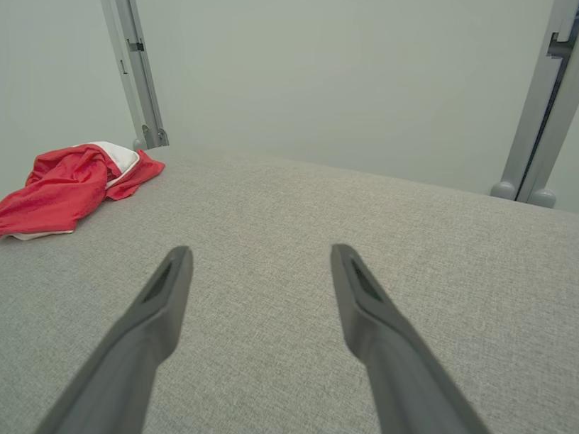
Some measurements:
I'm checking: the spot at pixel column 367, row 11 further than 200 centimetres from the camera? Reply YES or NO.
NO
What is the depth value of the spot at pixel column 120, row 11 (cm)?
94
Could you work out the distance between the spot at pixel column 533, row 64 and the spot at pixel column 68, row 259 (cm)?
76
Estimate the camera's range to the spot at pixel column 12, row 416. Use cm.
21
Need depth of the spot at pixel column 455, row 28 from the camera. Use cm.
66
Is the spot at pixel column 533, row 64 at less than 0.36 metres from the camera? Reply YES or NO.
NO
